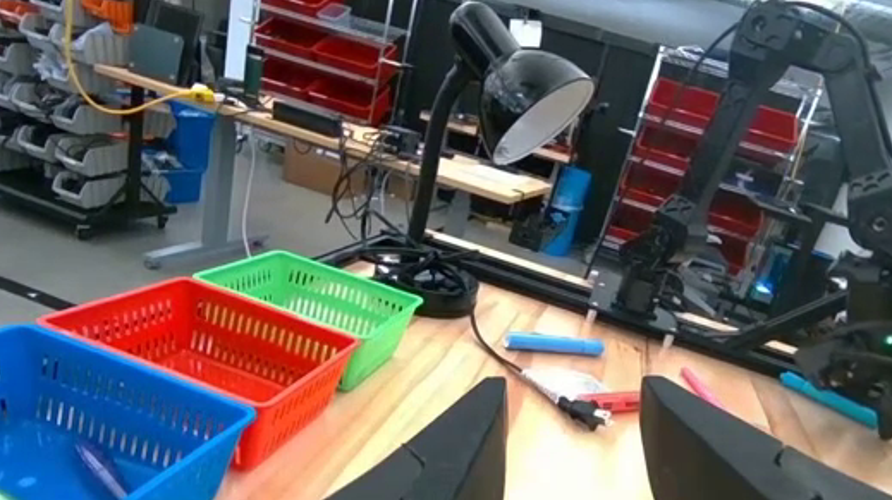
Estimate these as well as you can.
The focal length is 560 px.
Operator: Am I to the right of the blue bin at x=62, y=392, meaning I should slide left? Return a boolean.
Robot: True
Operator: Teleop check — nudging the hand 40cm forward, would it still be short of the blue bin at x=62, y=392? Return a boolean.
Robot: False
